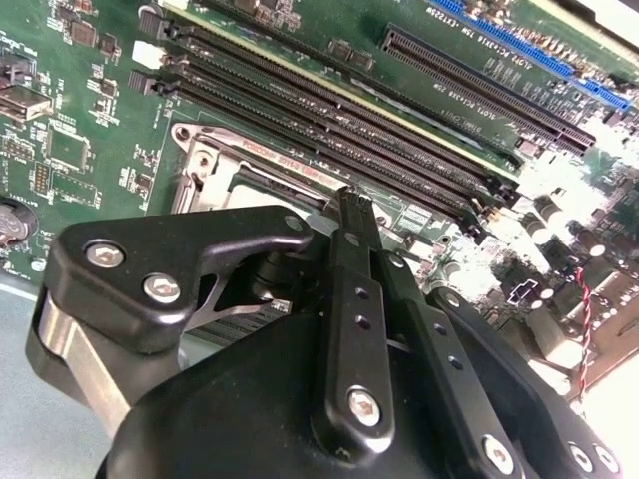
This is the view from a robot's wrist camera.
Straight-line distance, the surface at (585,462) to the surface at (407,159) (cm)?
around 12 centimetres
From the camera, how far is the surface at (23,17) (cm)?
around 15 centimetres
Order the surface at (522,21) and the surface at (261,373) by distance to the camera: which is closest?
the surface at (261,373)
